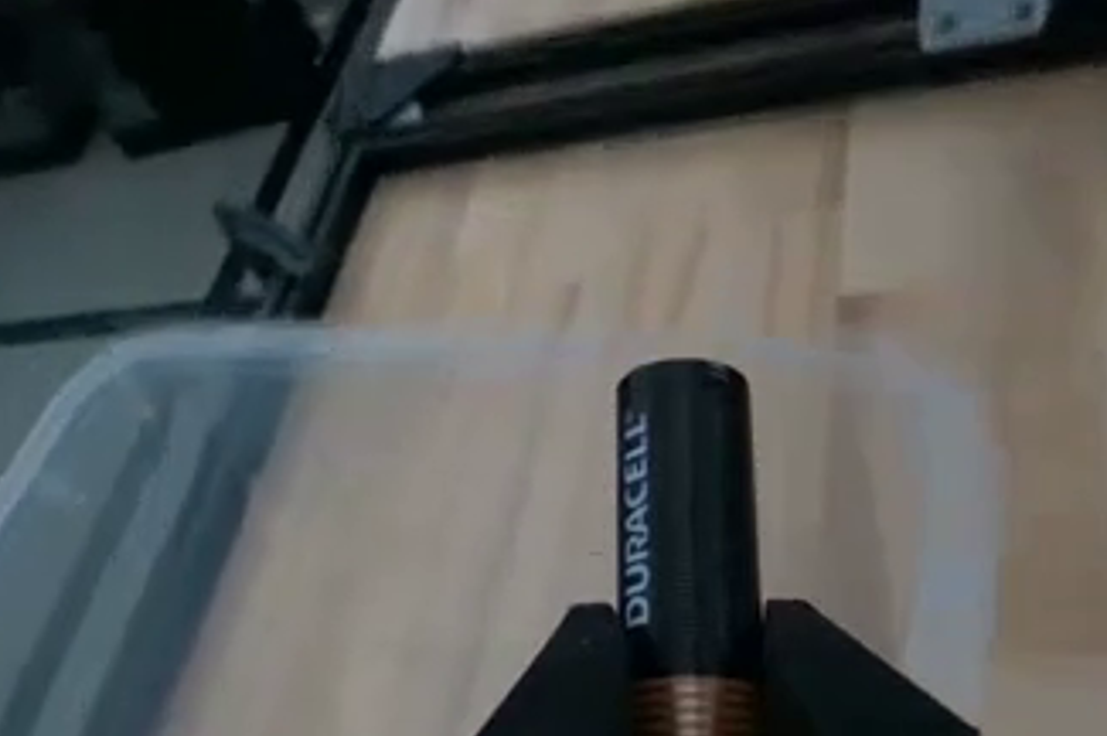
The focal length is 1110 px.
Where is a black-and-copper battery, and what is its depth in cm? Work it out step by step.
Location: (689, 546)
Edges: (625, 621), (761, 621)
Size in the image = 761 - 625 = 136 px
Actual size ≈ 1.2 cm
Depth = focal length · actual size / size in the image = 1110 · 1.2 / 136 = 9.8 cm
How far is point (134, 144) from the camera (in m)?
2.441
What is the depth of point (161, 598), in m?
0.444
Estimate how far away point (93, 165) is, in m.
2.513
